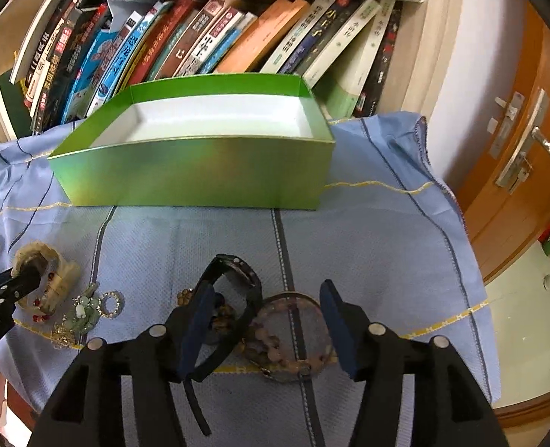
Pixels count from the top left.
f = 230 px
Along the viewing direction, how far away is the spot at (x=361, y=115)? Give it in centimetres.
35.5 centimetres or so.
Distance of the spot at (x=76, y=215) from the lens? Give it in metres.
Roughly 0.187 metres.
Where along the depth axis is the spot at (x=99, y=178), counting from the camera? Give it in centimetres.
Estimated at 16.7 centimetres.
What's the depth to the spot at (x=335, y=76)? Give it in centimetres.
That's 32.5 centimetres.
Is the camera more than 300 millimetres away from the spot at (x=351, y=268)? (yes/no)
no
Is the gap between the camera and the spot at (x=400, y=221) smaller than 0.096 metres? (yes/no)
no
